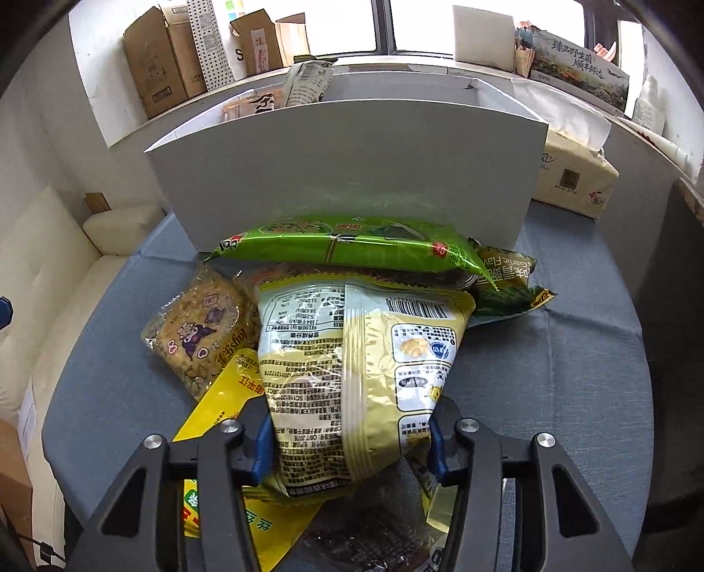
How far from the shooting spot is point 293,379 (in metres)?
0.09

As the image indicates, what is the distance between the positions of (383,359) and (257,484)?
2.32 inches

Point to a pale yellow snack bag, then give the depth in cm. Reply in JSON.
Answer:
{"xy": [352, 352], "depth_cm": 9.4}

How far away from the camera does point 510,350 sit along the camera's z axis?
0.15 meters

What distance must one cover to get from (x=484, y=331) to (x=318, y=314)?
11.2cm

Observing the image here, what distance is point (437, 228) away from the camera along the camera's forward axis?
0.486ft

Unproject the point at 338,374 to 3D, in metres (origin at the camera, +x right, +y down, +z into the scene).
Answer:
(-0.003, 0.024, 0.092)

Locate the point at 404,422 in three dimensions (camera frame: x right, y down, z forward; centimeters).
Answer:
(1.8, 3.7, 7.8)

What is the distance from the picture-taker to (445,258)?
108 mm

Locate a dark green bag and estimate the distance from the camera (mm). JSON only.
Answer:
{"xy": [506, 277], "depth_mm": 144}

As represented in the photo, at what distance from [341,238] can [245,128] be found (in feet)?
0.32

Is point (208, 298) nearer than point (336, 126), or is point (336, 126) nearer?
point (336, 126)

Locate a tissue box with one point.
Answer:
[572,181]

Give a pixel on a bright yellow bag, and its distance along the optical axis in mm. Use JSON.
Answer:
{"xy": [225, 405], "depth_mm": 128}

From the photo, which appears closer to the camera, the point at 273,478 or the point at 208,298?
the point at 273,478

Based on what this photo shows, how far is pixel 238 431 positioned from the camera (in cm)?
7.4

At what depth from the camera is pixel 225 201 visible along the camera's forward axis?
0.18 meters

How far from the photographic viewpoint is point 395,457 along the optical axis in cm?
7.8

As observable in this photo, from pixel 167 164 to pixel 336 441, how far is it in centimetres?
21.8

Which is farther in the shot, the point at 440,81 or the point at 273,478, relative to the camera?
the point at 440,81

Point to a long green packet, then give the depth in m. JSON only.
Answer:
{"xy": [352, 247], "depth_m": 0.117}

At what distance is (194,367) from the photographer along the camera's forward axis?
0.15 m
